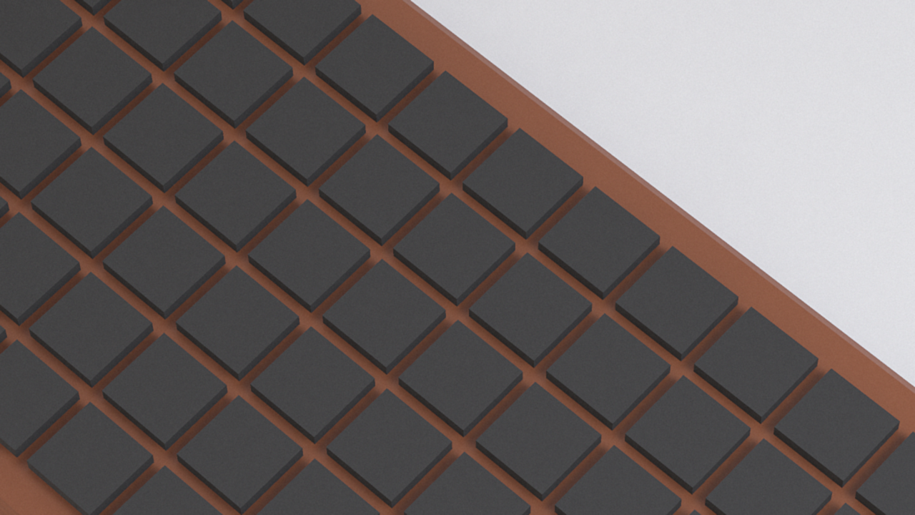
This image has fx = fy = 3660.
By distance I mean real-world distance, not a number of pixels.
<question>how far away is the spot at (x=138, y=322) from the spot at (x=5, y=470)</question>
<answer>0.037 metres</answer>
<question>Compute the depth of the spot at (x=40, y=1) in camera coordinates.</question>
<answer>0.704 metres</answer>
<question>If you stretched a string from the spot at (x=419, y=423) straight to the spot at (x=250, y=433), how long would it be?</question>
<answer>0.030 metres</answer>
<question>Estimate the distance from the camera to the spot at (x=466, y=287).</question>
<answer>0.672 metres</answer>
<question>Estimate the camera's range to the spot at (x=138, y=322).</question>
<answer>0.670 metres</answer>
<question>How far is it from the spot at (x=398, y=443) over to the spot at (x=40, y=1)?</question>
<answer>0.118 metres</answer>
